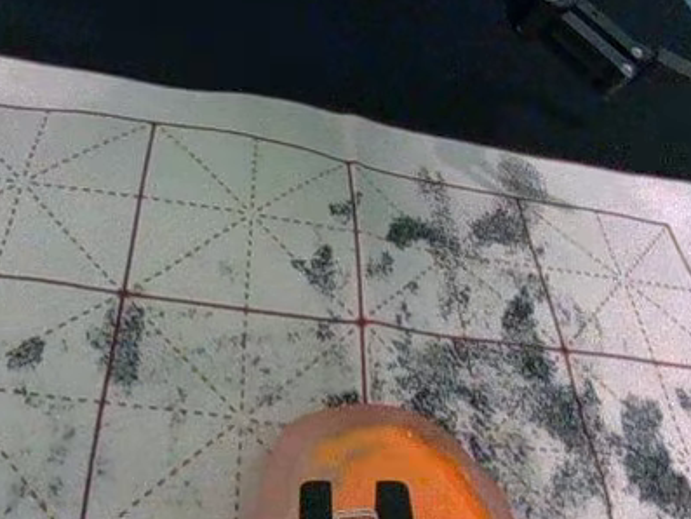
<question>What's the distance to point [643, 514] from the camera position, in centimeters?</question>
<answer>27.4</answer>
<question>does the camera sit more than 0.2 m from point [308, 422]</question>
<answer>Yes</answer>
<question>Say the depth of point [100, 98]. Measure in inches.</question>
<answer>13.2</answer>
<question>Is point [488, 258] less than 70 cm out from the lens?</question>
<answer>Yes</answer>
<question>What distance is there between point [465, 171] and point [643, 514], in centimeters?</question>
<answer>19.4</answer>
